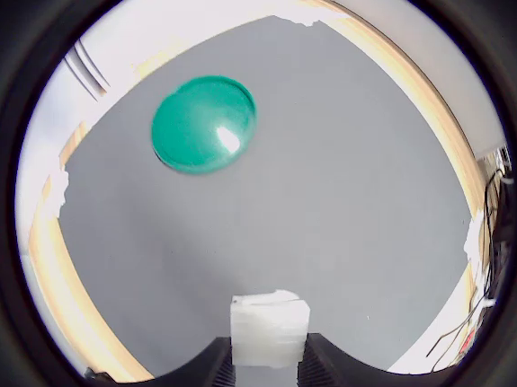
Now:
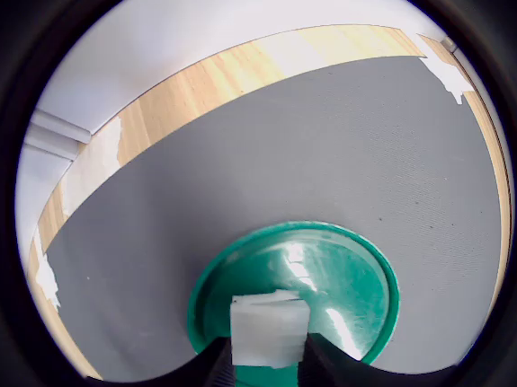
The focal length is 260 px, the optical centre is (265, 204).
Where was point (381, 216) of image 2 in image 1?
[237, 75]
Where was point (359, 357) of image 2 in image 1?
[244, 137]
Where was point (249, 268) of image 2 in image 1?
[179, 101]
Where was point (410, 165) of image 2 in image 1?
[253, 58]
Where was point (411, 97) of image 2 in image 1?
[259, 35]
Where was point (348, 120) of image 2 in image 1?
[220, 52]
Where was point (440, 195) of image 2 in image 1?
[278, 64]
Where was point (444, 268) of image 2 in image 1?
[296, 92]
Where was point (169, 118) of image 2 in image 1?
[150, 71]
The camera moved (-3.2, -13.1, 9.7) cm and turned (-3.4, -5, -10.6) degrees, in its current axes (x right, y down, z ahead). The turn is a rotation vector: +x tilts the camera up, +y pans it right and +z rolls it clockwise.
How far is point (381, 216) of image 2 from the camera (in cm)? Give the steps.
In image 1: (237, 75)
Lens distortion: too large to triangulate
Depth: about 9.2 cm
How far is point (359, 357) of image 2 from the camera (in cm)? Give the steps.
In image 1: (244, 137)
Lens distortion: too large to triangulate
Depth: about 8.3 cm
